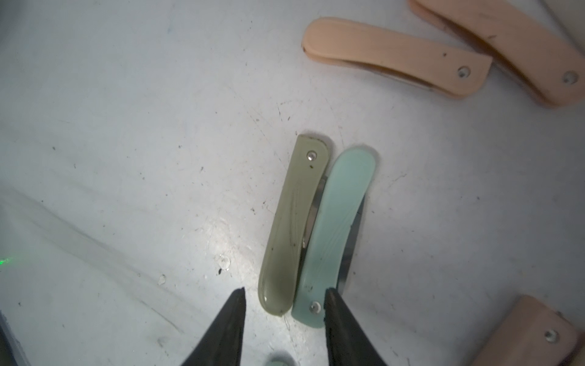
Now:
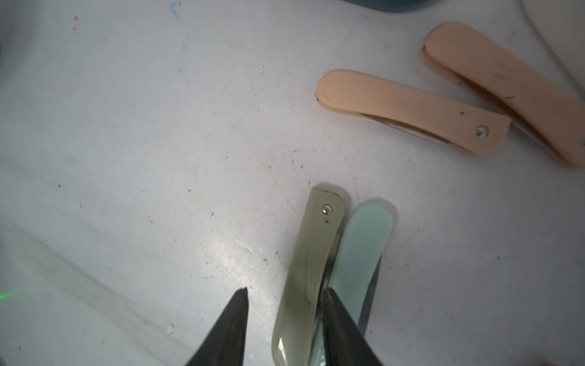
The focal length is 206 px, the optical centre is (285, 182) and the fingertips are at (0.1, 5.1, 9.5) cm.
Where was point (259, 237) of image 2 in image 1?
[247, 188]
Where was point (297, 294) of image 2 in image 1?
[282, 237]
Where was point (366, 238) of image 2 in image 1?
[350, 183]
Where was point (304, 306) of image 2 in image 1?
[289, 248]
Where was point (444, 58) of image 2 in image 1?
[429, 1]
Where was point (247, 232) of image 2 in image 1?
[235, 184]
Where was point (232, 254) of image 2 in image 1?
[221, 206]
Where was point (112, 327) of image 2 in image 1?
[107, 280]
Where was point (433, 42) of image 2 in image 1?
out of view
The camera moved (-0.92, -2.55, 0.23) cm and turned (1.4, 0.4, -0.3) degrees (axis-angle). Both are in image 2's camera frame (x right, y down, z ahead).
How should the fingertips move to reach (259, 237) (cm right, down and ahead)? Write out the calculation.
Match in image 1: (247, 188)
Lens distortion: small
Without the rotation = (247, 188) rotated by (-1.4, -0.4, 0.3) degrees = (245, 193)
Shift in y = 193 - 237 = -44 px
Pixels from centre = 193 - 182 = 11 px
Depth = (focal length * move down - pixels from centre * move ahead) / shift = (206 * (-2.55) - 11 * 0.23) / (-44) = (-525.3 - 2.53) / (-44) = -527.83 / (-44) = 12.0 cm
Right of the camera ≈ -1.5 cm
Down from the camera ≈ 3.0 cm
Offset = (right, down, depth) - fingertips = (-1.5, 3.0, 12.0) - (0.1, 5.1, 9.5) = (-1.6, -2.1, 2.5) cm
Would closing now pinch that exact spot? no
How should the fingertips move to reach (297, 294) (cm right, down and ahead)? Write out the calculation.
Match in image 1: (282, 237)
Lens distortion: small
Without the rotation = (282, 237) rotated by (-1.4, -0.4, 0.3) degrees = (280, 242)
Shift in y = 242 - 294 = -52 px
Pixels from centre = 242 - 182 = 60 px
Depth = (focal length * move down - pixels from centre * move ahead) / shift = (206 * (-2.55) - 60 * 0.23) / (-52) = (-525.3 - 13.8) / (-52) = -539.1 / (-52) = 10.4 cm
Right of the camera ≈ 0.6 cm
Down from the camera ≈ 5.3 cm
Offset = (right, down, depth) - fingertips = (0.6, 5.3, 10.4) - (0.1, 5.1, 9.5) = (0.5, 0.2, 0.9) cm
Would closing now pinch that exact spot? maybe
